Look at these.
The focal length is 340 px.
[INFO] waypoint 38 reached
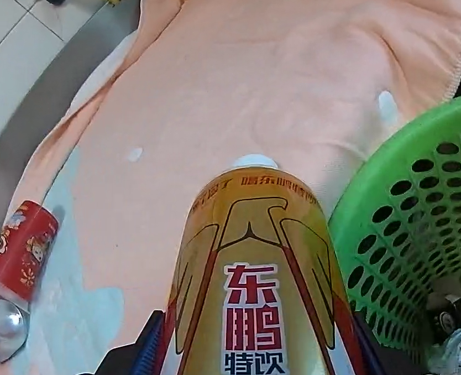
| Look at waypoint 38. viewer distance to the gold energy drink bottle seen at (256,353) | 7.8 centimeters |
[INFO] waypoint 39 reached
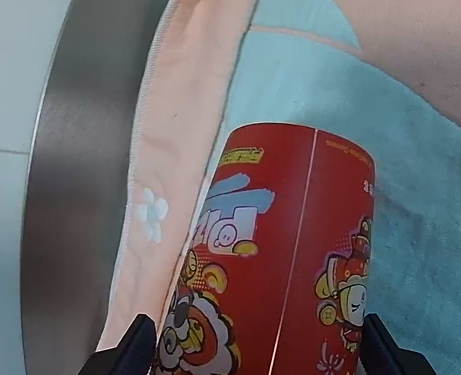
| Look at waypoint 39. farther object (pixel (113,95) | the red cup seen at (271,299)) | pixel (113,95) |
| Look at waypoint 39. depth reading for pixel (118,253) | 29.1 centimeters |
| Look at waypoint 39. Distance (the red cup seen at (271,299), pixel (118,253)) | 23.6 centimeters |
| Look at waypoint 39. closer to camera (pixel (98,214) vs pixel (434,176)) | pixel (434,176) |
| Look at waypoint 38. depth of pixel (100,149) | 41.8 centimeters |
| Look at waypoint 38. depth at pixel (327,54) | 23.4 centimeters |
